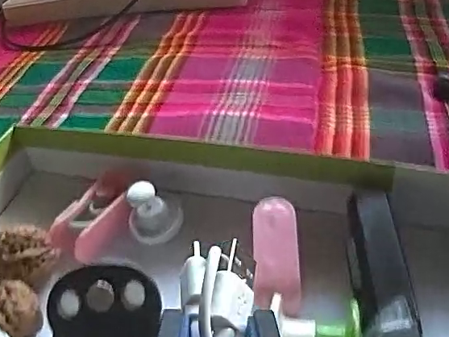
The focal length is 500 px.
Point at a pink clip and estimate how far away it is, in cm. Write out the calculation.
Pixel: (96, 218)
Edges: (64, 251), (126, 188)
Span in pixels = sqrt((126 - 64)**2 + (251 - 188)**2) = 88 px
Physical span ~ 4.2 cm
Depth = focal length * physical span / span in pixels = 500 * 4.2 / 88 = 23.9 cm
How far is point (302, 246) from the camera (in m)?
0.216
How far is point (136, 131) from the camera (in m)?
0.296
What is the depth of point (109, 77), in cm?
35.1
